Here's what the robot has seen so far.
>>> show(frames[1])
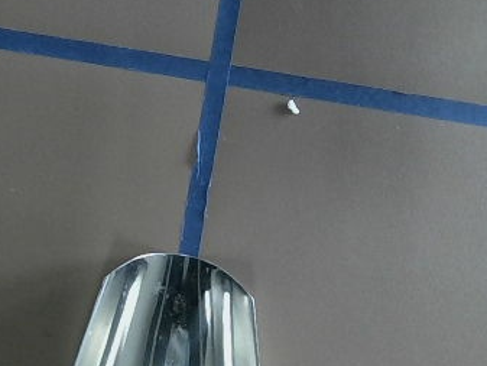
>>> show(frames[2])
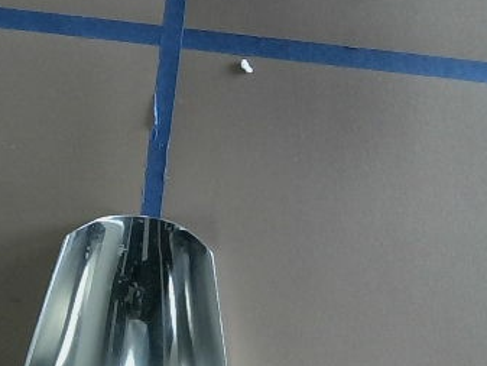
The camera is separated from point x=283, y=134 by 0.34 m.
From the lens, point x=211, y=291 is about 0.32 m away.
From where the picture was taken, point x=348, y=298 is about 0.34 m away.
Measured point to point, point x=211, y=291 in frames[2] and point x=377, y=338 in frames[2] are 0.09 m apart.
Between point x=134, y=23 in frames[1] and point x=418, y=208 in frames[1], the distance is 0.16 m.
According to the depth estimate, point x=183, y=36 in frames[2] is 0.33 m from the camera.
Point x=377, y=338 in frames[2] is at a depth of 0.34 m.
